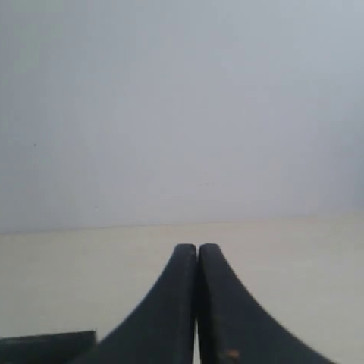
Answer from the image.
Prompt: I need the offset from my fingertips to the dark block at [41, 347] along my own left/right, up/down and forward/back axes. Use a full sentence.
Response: From the current fingertip position, the dark block at [41, 347] is reached by moving 14.1 cm to the left, 20.2 cm down and 16.8 cm forward.

